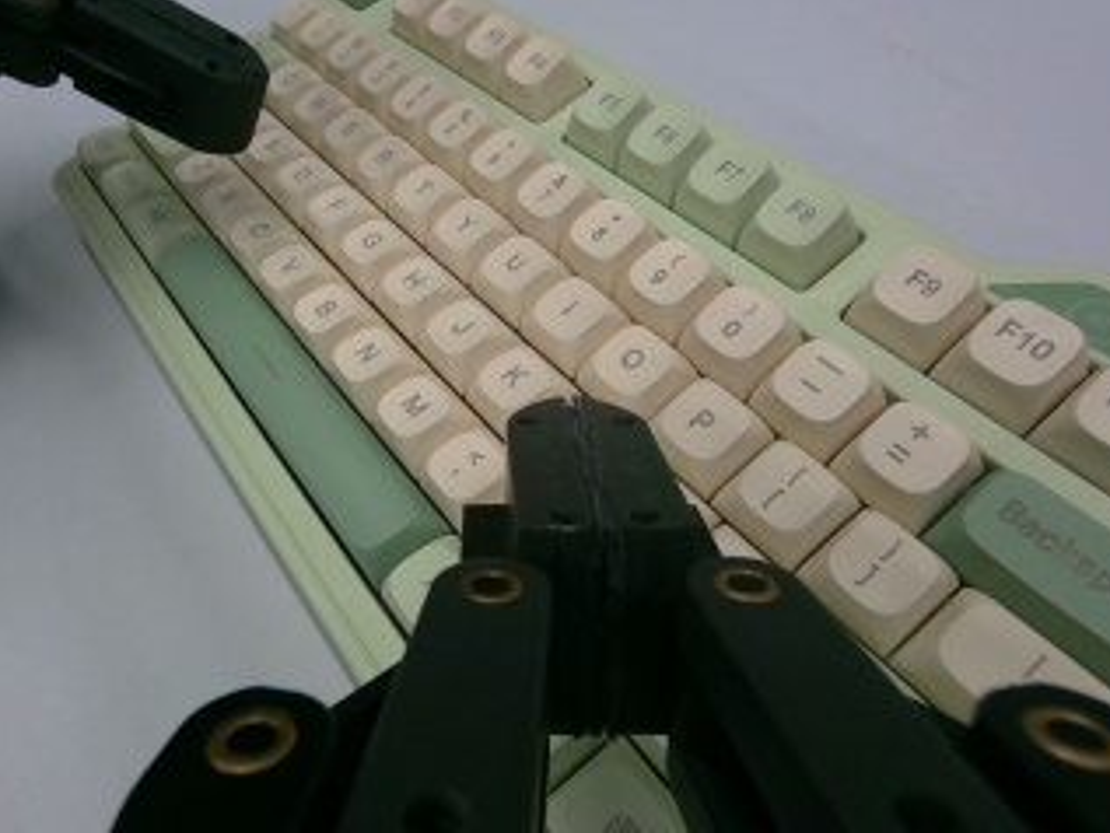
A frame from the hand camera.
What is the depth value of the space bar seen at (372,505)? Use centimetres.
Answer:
14.6cm.
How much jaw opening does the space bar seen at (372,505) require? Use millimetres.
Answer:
17mm.
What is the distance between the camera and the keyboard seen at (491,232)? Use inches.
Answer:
6.9in.
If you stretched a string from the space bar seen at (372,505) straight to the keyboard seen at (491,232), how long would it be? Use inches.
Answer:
2.8in.
